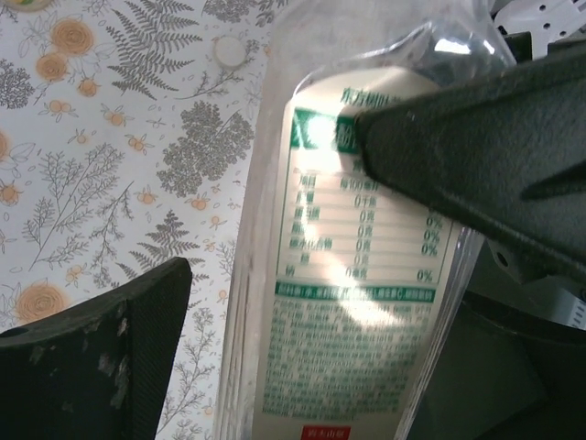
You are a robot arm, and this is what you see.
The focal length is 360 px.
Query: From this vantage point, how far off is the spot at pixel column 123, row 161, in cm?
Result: 40
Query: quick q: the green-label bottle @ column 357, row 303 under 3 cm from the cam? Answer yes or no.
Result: no
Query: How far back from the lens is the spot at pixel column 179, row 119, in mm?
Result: 424
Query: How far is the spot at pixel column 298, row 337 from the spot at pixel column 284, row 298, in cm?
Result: 1
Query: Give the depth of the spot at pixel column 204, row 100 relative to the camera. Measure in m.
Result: 0.43
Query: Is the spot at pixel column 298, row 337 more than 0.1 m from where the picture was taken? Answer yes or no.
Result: no
